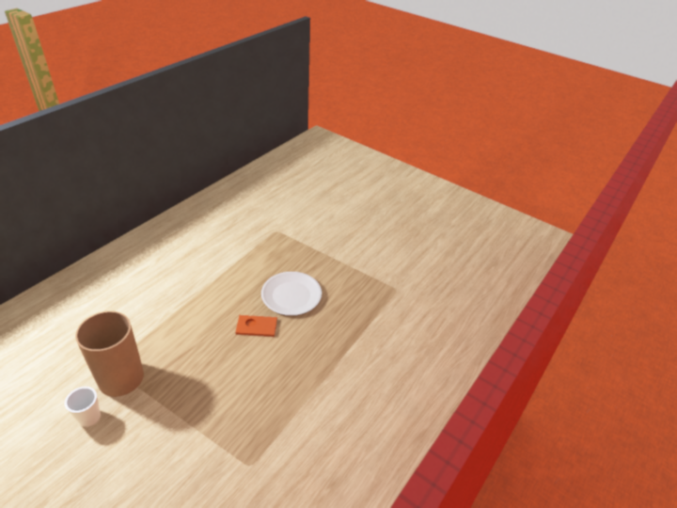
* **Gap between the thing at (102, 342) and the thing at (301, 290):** 28.2 cm
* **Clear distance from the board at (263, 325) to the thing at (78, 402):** 28.7 cm
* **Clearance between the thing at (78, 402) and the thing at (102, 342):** 2.2 cm
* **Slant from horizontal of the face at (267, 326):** 0 deg
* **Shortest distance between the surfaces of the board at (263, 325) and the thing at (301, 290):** 1.0 cm
